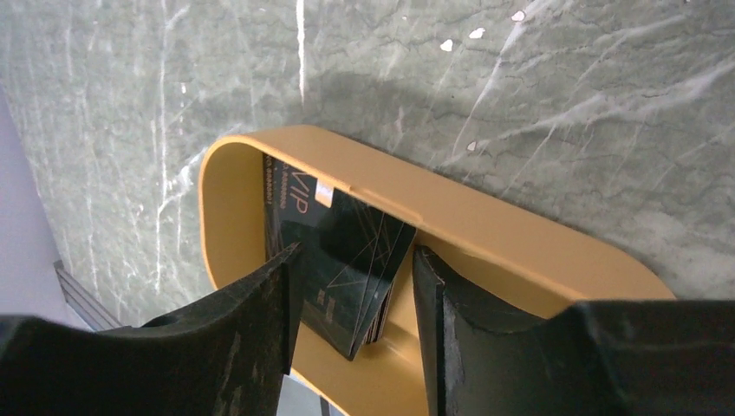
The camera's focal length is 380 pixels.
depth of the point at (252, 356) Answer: It's about 9.0 cm away.
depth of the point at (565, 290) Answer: It's about 8.9 cm away.
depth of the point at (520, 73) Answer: It's about 11.8 cm away.
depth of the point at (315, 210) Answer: It's about 15.5 cm away.
